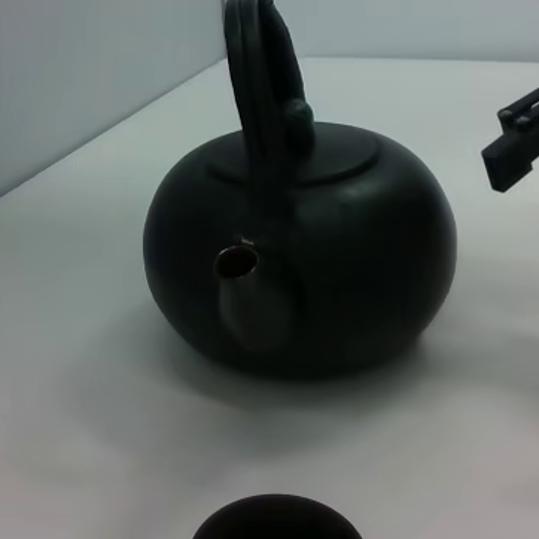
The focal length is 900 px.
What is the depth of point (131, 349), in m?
0.42
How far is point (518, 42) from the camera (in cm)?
75.0
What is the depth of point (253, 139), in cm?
35.5
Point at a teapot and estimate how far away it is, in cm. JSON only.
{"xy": [311, 249], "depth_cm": 33.9}
